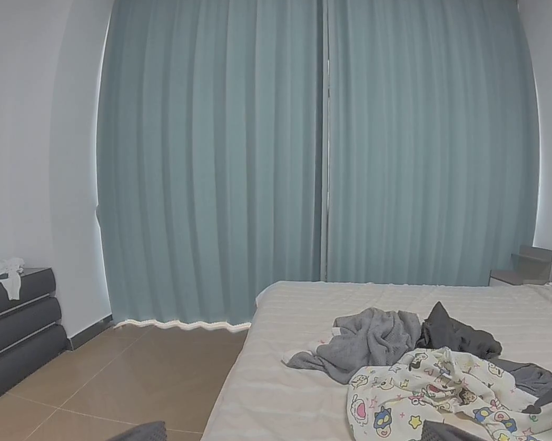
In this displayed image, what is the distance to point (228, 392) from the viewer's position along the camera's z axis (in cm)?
50.2

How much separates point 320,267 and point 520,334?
1.215 metres

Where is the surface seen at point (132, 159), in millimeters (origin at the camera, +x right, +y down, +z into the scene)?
(-992, -463, 1838)

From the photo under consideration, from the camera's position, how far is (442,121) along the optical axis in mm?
1694

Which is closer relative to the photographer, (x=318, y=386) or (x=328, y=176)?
(x=318, y=386)

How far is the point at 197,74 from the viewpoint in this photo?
5.907 feet

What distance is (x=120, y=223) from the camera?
185.5cm

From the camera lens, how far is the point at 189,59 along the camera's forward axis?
1803 millimetres

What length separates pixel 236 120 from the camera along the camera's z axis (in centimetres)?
179.4

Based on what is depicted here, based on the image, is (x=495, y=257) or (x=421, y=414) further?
(x=495, y=257)

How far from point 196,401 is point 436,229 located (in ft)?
5.892

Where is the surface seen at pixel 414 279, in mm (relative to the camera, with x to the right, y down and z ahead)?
(968, 379, 1728)

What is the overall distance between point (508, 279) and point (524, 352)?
1360 millimetres

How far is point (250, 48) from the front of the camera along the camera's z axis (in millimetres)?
1772

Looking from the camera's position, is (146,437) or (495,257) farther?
(495,257)

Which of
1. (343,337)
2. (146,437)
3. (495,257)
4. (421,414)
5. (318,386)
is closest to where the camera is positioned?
(146,437)

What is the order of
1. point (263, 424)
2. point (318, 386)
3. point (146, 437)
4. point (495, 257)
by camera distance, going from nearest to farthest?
point (146, 437), point (263, 424), point (318, 386), point (495, 257)

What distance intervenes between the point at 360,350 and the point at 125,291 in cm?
191.1

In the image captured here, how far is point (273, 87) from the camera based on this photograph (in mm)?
1765

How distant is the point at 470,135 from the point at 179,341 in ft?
8.082

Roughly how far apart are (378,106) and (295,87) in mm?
543

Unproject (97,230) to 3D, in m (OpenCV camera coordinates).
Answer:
(-1.308, 0.014, 1.829)

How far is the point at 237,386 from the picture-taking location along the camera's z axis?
0.518 meters
